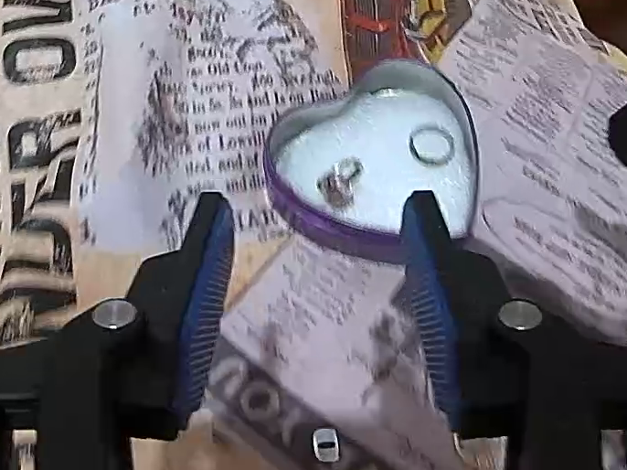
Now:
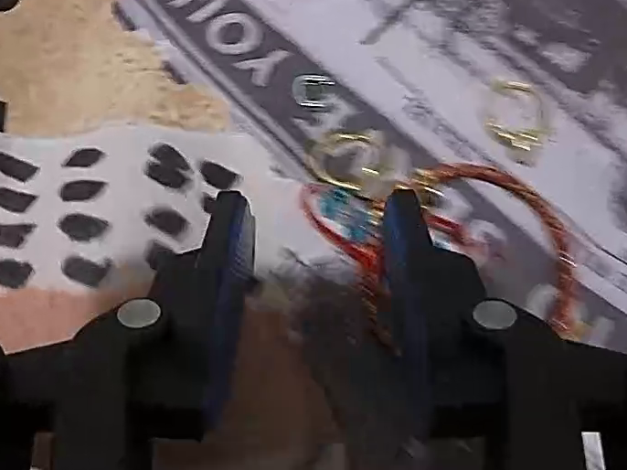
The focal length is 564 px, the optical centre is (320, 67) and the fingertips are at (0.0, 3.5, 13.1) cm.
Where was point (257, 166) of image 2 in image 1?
out of view
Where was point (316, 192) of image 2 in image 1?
out of view
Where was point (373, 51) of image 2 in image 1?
[371, 407]
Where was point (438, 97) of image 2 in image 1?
[426, 442]
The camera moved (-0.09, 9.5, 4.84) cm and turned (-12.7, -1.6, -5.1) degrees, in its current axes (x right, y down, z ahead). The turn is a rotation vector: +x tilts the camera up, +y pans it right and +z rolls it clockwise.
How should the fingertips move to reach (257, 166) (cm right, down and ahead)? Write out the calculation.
Same point in image 1: out of view, so can't triangulate
Depth by eye ≈ 14.4 cm
Right of the camera = (x - centre x) · depth / focal length = (257 - 320) · 14.4 / 564 = -1.6 cm
Down from the camera = (y - centre y) · depth / focal length = (166 - 67) · 14.4 / 564 = 2.5 cm
Offset = (right, down, depth) - fingertips = (-1.6, 2.5, 14.4) - (0.0, 3.5, 13.1) = (-1.6, -1.0, 1.3) cm
Between the fingers? no
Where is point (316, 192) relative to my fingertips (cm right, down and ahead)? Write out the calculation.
Same point in image 1: out of view, so can't triangulate
Depth by eye ≈ 14.3 cm
Right of the camera = (x - centre x) · depth / focal length = (316 - 320) · 14.3 / 564 = -0.1 cm
Down from the camera = (y - centre y) · depth / focal length = (192 - 67) · 14.3 / 564 = 3.2 cm
Offset = (right, down, depth) - fingertips = (-0.1, 3.2, 14.3) - (0.0, 3.5, 13.1) = (-0.1, -0.3, 1.2) cm
Between the fingers? maybe
